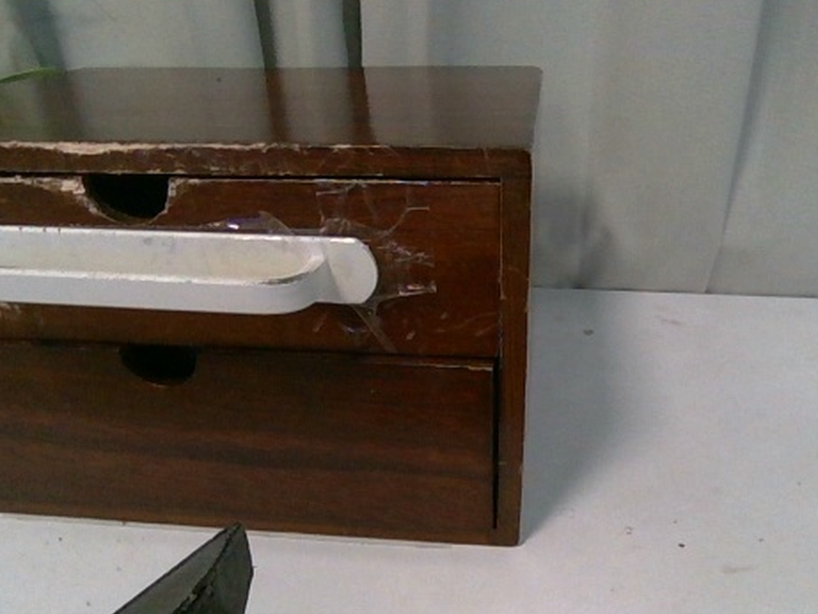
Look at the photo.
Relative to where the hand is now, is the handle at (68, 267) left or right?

Left.

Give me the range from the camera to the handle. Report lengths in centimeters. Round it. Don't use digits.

Thirty centimetres.

